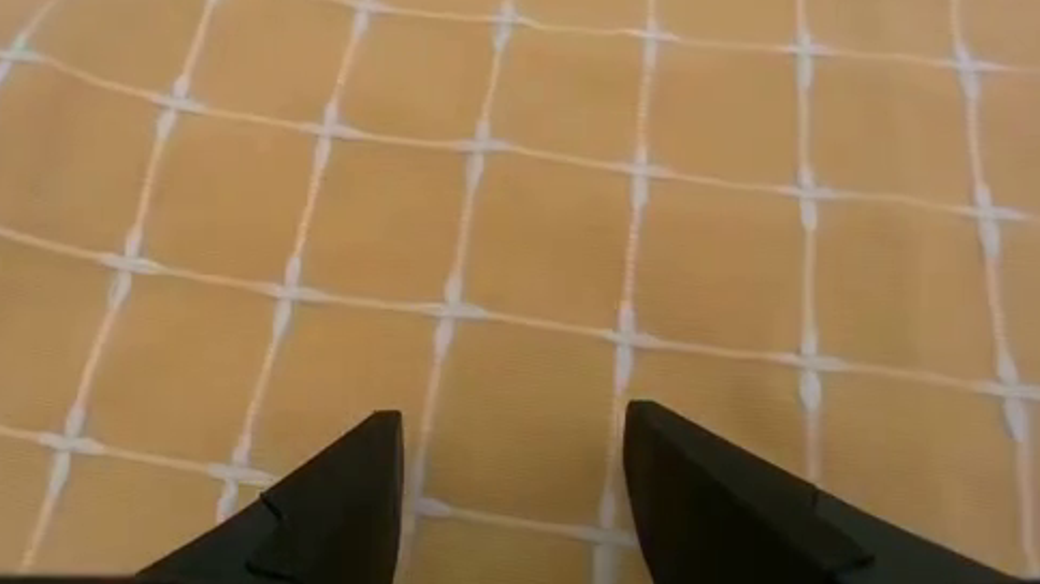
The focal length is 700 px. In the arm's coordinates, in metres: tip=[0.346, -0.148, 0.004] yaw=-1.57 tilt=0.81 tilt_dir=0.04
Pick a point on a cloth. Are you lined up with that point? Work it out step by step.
Cloth: at (508, 458)
Spot straight below the gripper: (511, 478)
Error right in the image ~ 0.000 m
Error up in the image ~ 0.004 m
Image right, in the arm's axes = (cos(yaw), sin(yaw)) = (cos(-1.57), sin(-1.57)) = (0.001, -1.000)
Image up, in the arm's axes = (-sin(yaw), cos(yaw)) = (1.000, 0.001)
Move = error right * image right + error up * image up = 0.000 * (0.001, -1.000) + 0.004 * (1.000, 0.001) = (0.004, 0.000) m
Goal = tip + move = (0.346, -0.148) + (0.004, 0.000) = (0.350, -0.148) m
Distance to move = sqrt(0.004**2 + 0.000**2) = 0.004 m
Lined up (within 0.02 m)? 0.004 < 0.02, so yes
